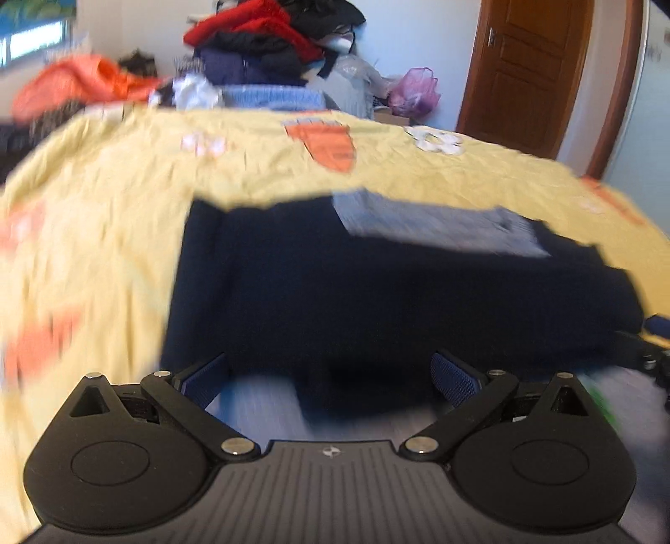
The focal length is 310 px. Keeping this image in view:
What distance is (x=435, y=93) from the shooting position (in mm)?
1612

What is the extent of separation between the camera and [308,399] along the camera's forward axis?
0.13 metres

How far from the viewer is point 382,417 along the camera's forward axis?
0.14 meters

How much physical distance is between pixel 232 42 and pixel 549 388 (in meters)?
1.57

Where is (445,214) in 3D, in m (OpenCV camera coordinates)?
(0.113, -0.063, 0.288)

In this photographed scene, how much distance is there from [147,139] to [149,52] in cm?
237.4

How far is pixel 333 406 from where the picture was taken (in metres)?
0.13

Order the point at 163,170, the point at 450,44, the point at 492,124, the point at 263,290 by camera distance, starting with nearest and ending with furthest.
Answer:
the point at 263,290
the point at 163,170
the point at 450,44
the point at 492,124

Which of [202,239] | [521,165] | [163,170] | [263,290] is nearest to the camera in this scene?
[263,290]

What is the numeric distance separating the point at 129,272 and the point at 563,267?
365 millimetres

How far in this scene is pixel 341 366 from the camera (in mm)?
143

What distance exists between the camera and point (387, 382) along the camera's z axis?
0.474ft

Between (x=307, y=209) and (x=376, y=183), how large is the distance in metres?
0.10

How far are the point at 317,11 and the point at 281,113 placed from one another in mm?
1403

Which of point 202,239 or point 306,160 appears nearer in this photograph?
point 202,239

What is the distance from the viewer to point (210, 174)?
0.30 meters

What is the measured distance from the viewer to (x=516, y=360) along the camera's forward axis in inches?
6.22

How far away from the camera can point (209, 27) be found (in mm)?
1088

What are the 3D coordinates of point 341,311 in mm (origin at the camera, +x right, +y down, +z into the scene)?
(6, 18, 169)

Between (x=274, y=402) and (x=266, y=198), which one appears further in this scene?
(x=266, y=198)

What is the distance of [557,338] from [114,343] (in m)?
0.29

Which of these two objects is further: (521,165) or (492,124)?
(492,124)

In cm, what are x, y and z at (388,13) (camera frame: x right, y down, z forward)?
(37.9, -171.6, 144.8)
